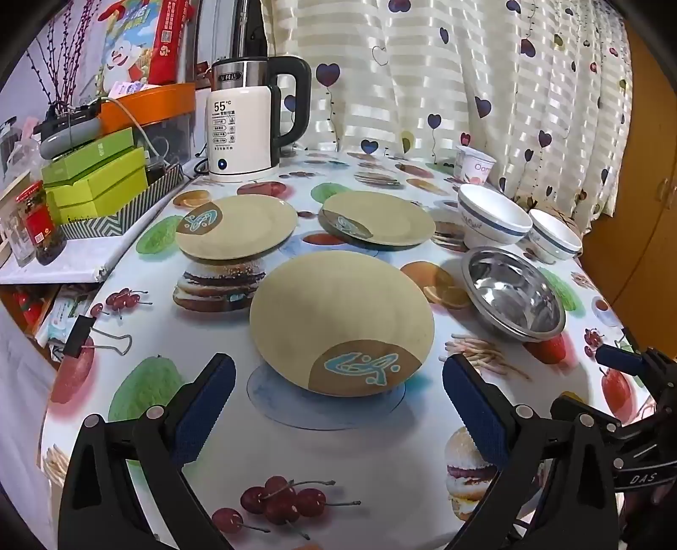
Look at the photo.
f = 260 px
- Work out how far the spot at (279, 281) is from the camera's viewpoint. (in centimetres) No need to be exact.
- Roughly 23 cm from the viewpoint.
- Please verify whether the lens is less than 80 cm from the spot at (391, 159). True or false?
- true
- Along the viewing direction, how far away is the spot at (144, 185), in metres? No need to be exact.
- Close to 0.37 m.
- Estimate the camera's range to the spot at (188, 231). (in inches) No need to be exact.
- I'd say 11 in.
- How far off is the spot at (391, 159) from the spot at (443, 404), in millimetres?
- The distance is about 641 mm.
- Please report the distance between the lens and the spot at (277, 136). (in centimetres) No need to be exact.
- It's about 42 cm away.
